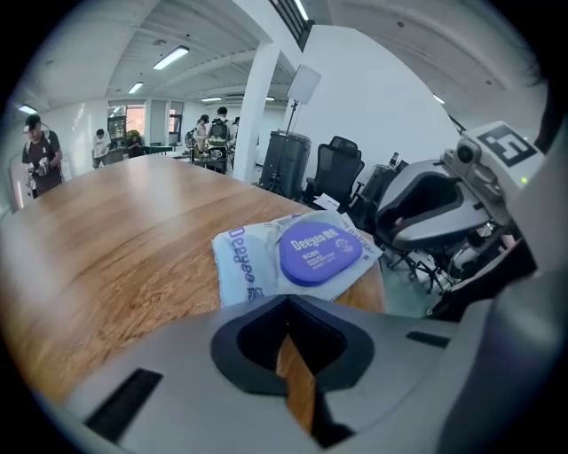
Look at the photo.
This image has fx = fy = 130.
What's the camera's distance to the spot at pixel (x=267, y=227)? Its depth is about 15.0 cm.
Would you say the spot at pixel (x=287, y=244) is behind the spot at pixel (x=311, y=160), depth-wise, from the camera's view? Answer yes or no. no
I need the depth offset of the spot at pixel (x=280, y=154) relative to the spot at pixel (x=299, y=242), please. It's 159.5 cm farther away.
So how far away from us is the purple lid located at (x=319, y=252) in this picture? It's about 13.3 cm away.
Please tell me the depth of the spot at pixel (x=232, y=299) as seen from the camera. The camera is 9.6 cm from the spot at pixel (x=232, y=299).
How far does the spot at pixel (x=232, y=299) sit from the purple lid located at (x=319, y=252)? Somewhere around 9.1 cm.
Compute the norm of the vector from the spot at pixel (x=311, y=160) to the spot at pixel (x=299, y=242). Around 248.3 cm.
